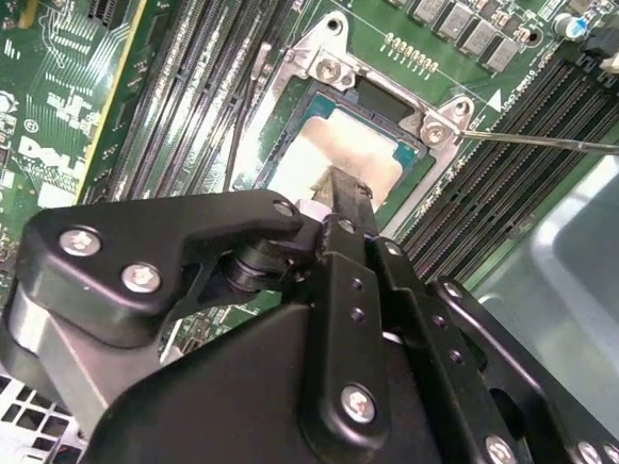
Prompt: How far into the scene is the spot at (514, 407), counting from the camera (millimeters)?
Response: 97 mm

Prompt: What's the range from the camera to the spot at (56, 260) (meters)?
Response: 0.063 m

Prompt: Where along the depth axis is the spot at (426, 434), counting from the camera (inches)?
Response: 2.9 in

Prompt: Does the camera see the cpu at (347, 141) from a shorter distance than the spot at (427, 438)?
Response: no

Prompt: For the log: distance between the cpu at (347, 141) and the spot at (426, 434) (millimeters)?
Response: 109 mm

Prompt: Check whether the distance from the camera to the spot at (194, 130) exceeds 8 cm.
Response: yes

